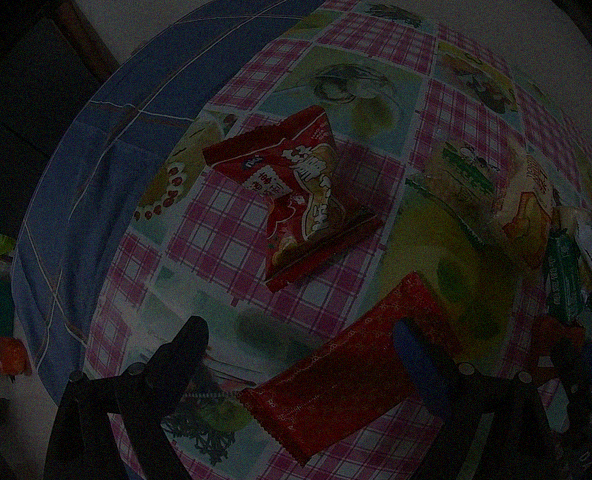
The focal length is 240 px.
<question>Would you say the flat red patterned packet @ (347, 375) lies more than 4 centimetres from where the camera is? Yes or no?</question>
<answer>Yes</answer>
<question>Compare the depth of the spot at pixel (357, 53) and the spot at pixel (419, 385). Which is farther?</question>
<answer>The spot at pixel (357, 53) lies farther out.</answer>
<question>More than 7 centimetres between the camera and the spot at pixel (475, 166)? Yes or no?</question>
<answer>Yes</answer>
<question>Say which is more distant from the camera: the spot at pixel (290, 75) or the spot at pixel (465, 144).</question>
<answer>The spot at pixel (290, 75) is more distant.</answer>
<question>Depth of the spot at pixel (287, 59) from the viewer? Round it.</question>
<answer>About 18 centimetres from the camera.</answer>
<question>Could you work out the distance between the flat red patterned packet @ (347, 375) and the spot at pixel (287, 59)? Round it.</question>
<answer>roughly 26 centimetres</answer>
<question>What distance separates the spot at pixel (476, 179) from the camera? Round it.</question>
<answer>12 centimetres or so.</answer>
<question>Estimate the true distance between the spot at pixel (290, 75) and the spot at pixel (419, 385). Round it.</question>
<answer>Around 23 centimetres, point to point.</answer>
